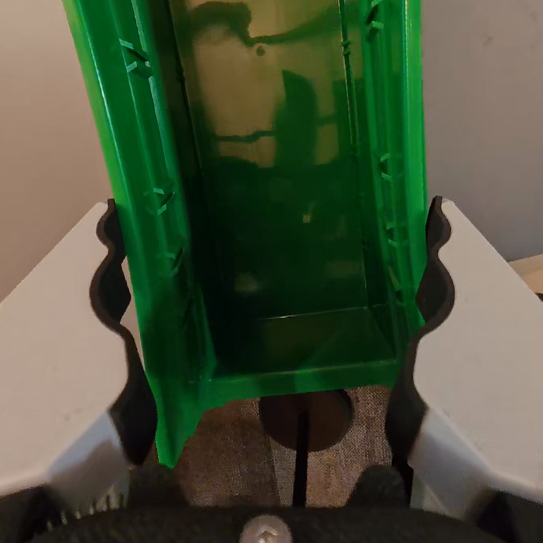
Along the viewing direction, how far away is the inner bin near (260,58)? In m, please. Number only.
0.185
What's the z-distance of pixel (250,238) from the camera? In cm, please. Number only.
21.0
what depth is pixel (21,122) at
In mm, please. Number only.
262
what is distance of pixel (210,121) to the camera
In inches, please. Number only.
7.7
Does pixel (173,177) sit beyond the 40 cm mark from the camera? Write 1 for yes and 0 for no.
0
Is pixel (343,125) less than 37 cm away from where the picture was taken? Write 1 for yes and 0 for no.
1
